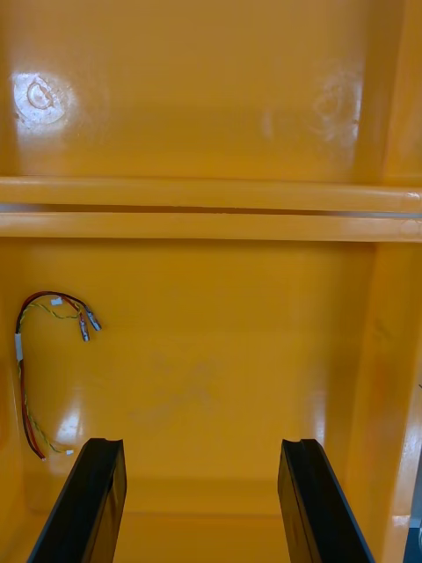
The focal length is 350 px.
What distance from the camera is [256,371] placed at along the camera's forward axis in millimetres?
296

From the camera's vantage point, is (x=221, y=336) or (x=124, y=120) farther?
(x=221, y=336)

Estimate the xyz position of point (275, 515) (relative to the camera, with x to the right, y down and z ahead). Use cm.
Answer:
(6.9, 22.5, 32.8)

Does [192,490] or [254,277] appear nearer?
[254,277]

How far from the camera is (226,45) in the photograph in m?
0.240

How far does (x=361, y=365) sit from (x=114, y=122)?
27.7 centimetres

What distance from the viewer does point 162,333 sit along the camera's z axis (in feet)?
0.943

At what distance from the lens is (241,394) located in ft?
0.987

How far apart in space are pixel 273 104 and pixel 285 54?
33 mm

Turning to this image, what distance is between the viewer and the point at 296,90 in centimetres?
24.7

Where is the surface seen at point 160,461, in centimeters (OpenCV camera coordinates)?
(-3.9, 16.5, 31.5)

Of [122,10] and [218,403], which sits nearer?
[122,10]

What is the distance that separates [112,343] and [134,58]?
21.5 centimetres

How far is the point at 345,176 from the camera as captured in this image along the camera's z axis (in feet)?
0.856

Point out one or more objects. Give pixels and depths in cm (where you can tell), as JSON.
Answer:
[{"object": "bin", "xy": [219, 369], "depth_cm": 29.6}, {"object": "red-yellow cable", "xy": [19, 348]}]

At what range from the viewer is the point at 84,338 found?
0.283 metres

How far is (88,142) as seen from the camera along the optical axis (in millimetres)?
255

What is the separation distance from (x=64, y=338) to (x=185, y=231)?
153 millimetres
